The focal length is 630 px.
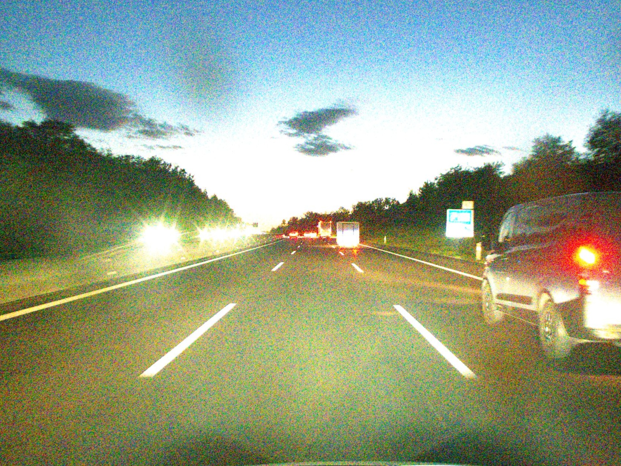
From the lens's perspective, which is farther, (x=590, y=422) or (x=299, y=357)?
(x=299, y=357)

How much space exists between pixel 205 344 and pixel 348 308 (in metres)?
4.59

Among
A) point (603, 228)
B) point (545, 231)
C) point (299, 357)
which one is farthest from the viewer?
point (545, 231)

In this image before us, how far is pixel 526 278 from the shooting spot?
899cm

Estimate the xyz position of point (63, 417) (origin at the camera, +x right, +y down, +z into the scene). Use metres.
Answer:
(-2.03, 1.44, 5.25)

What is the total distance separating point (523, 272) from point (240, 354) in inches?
165

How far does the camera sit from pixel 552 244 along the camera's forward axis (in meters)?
7.90

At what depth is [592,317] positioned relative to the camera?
268 inches

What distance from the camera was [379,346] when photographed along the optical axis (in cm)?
851

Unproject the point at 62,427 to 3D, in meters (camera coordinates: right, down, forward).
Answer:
(-1.90, 1.42, 4.90)

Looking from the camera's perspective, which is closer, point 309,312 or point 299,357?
point 299,357

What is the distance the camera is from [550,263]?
25.8ft

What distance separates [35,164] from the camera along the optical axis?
70.6 metres

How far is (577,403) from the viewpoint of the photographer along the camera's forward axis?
5646 millimetres

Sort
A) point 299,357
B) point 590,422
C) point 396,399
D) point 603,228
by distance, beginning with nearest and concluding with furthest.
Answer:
point 590,422 → point 396,399 → point 603,228 → point 299,357

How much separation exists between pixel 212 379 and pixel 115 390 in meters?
0.96

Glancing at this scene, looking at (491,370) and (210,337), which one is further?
(210,337)

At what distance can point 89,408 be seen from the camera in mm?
5443

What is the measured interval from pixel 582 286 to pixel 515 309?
2.67 m

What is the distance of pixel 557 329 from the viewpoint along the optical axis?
776cm

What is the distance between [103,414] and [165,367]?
185 cm

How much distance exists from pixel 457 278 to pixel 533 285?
488 inches

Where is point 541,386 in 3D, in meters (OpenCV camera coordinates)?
(2.32, 1.48, 6.22)
